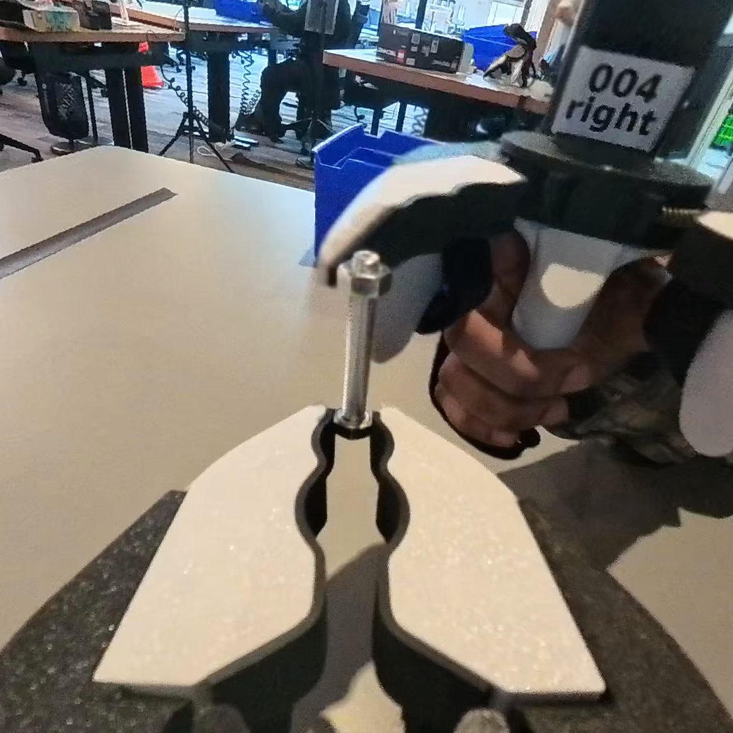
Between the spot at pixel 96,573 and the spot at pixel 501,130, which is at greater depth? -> the spot at pixel 501,130
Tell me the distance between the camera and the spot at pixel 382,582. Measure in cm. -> 7.3 cm
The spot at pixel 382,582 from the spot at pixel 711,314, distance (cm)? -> 14.2 cm
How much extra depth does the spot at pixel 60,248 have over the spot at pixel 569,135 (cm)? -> 26.4 cm
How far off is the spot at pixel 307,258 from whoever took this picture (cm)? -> 57.0 cm
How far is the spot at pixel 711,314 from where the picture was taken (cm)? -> 16.1 cm
